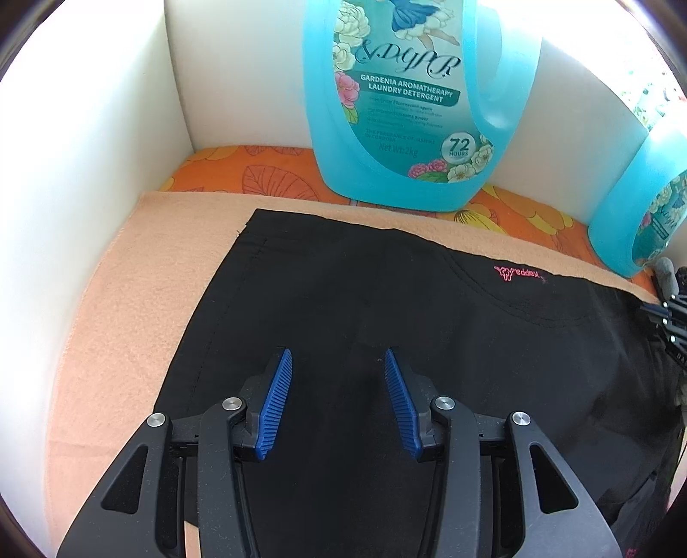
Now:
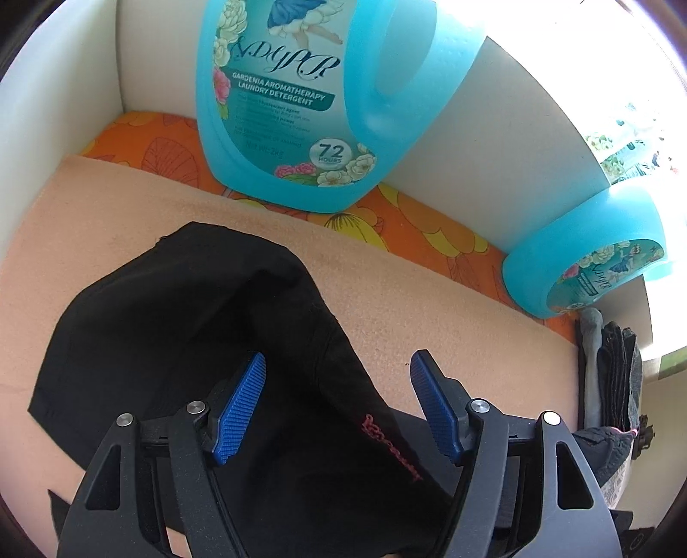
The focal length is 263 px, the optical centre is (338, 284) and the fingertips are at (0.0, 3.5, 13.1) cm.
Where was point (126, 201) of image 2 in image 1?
[240, 222]
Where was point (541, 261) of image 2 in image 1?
[620, 218]
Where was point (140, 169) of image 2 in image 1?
[243, 193]
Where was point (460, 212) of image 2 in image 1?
[546, 194]
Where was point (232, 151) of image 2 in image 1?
[363, 156]
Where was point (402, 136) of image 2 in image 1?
[508, 125]
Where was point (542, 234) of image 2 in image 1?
[613, 194]
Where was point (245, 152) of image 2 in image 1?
[378, 155]
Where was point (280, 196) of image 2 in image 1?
[412, 198]
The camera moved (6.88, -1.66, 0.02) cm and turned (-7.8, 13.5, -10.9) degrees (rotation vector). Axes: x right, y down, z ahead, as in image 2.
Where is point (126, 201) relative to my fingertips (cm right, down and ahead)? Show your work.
In image 1: (240, 222)
Lens distortion: too large to triangulate
Estimated depth ≈ 14.6 cm
Right of the camera ≈ -16.4 cm
Down from the camera ≈ -6.4 cm
Offset = (right, down, depth) - fingertips = (-16.4, -6.4, 14.6) - (0.0, 3.5, 13.1) = (-16.4, -9.9, 1.5) cm
Would the fingertips close on that exact spot? no
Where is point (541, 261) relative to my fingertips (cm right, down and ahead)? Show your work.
In image 1: (620, 218)
Lens distortion: too large to triangulate
Estimated depth ≈ 21.7 cm
Right of the camera ≈ 21.6 cm
Down from the camera ≈ -2.5 cm
Offset = (right, down, depth) - fingertips = (21.6, -2.5, 21.7) - (0.0, 3.5, 13.1) = (21.6, -6.0, 8.6) cm
Would the fingertips close on that exact spot? no
